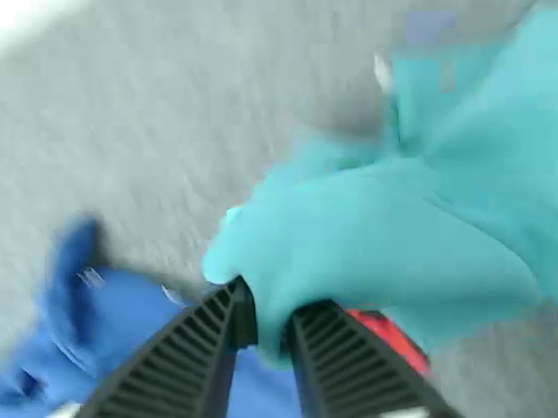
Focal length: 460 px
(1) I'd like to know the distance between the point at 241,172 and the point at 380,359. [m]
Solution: 0.263 m
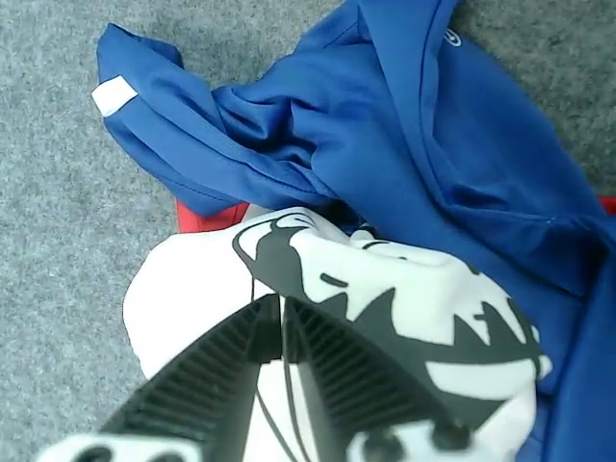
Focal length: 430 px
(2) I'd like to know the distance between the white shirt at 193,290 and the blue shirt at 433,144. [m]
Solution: 0.105 m
